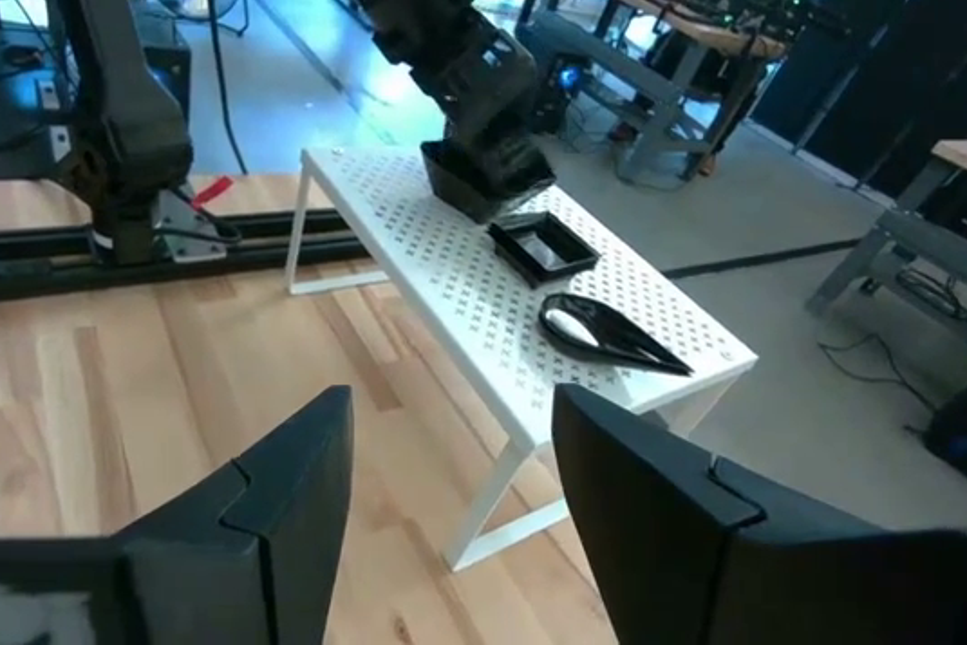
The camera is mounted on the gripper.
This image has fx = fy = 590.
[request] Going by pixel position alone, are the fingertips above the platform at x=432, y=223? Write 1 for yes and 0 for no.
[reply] 0.
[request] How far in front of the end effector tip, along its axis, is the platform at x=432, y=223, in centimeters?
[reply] The axial distance from the jaws to the platform at x=432, y=223 is 35.5 cm.
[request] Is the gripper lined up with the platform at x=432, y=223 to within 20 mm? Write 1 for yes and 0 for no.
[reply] 0
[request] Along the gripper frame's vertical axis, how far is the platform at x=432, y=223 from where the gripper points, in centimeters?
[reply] The TCP, moving up or down in the gripper's frame to center on the platform at x=432, y=223, needs to go 3.8 cm down.
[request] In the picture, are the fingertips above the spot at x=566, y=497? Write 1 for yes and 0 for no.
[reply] 1.
